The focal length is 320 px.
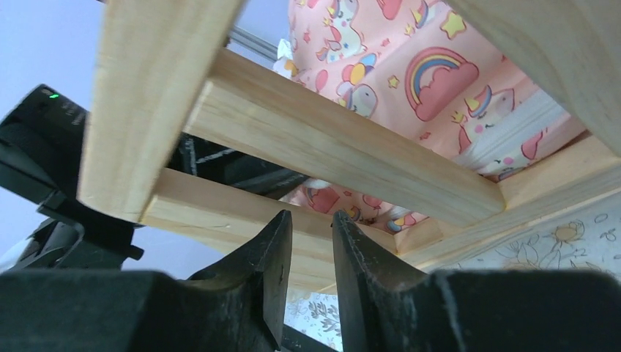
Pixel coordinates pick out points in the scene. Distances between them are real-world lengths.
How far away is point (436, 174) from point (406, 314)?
11.9 cm

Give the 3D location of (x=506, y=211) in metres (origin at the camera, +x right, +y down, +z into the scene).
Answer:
(0.114, 0.019, 0.186)

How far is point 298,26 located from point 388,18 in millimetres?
111

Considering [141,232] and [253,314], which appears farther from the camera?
[141,232]

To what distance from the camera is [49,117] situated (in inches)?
7.70

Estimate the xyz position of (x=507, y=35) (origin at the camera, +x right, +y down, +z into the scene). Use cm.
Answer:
(6.2, -4.6, 10.0)

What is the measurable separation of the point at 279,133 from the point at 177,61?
39mm

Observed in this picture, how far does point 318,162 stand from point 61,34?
0.814 m

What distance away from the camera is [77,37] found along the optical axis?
26.62 inches

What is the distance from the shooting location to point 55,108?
199mm

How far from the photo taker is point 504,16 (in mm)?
95

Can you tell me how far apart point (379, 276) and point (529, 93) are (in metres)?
0.136

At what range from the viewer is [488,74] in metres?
0.159

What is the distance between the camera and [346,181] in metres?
0.136

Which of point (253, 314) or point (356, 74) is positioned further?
point (356, 74)

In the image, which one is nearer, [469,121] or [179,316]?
[179,316]

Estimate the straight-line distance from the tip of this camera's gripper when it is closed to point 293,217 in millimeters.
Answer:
41

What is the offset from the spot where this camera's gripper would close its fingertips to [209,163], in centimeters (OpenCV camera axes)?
(-5.9, -2.7, 3.2)

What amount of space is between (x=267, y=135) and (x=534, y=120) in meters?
0.131

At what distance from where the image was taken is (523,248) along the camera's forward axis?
0.840ft

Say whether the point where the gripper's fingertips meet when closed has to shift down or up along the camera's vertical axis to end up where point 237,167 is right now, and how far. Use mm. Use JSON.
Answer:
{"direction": "up", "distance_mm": 25}

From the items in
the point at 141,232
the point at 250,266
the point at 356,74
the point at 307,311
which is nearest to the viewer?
the point at 250,266

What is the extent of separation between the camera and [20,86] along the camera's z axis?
61.3 centimetres

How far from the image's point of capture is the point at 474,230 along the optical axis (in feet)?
0.665

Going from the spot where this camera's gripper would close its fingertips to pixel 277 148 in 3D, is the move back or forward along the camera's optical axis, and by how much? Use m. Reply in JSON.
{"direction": "back", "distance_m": 0.033}

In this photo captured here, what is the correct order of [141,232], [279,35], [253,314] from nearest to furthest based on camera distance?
1. [253,314]
2. [141,232]
3. [279,35]

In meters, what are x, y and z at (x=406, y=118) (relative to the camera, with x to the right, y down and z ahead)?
(0.053, -0.035, 0.182)
